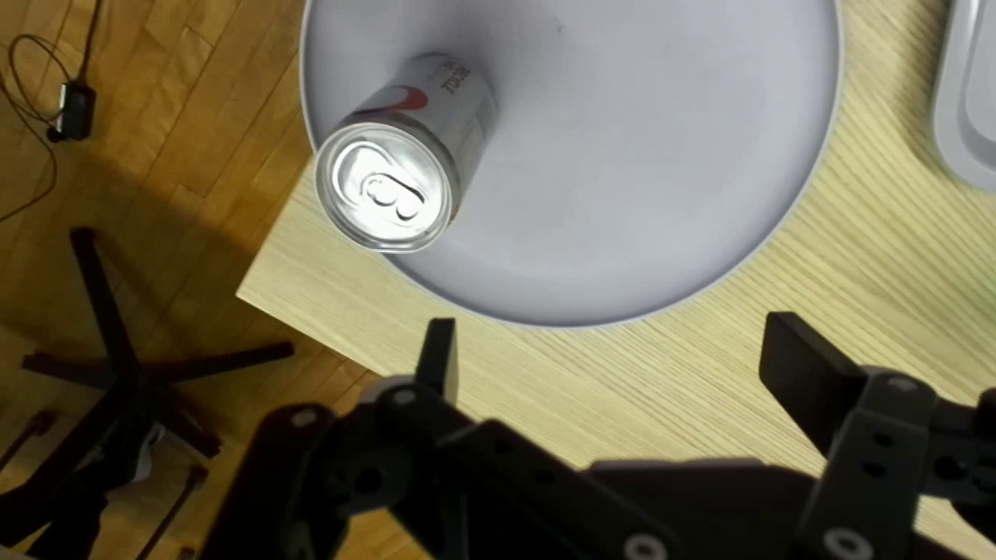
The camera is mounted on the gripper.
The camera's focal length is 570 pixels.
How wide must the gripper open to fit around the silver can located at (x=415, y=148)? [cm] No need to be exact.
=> 5 cm
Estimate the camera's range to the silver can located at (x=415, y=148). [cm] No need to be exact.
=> 21 cm
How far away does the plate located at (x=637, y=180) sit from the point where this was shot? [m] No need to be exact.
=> 0.31 m
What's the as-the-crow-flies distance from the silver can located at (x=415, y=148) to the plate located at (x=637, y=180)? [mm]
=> 148 mm
